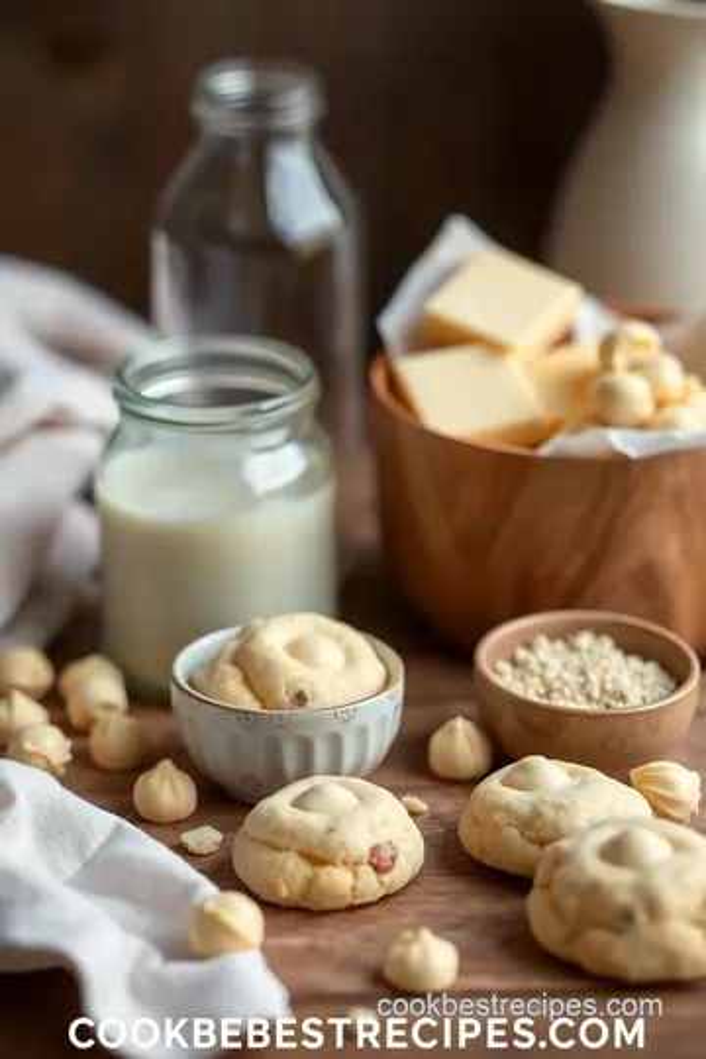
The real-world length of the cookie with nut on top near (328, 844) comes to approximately 57mm.
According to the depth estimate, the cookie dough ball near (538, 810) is 882mm from the camera.
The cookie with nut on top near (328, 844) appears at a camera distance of 865mm.
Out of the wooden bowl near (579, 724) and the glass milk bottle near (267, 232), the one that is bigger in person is the glass milk bottle.
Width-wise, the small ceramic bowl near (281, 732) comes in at 71mm.
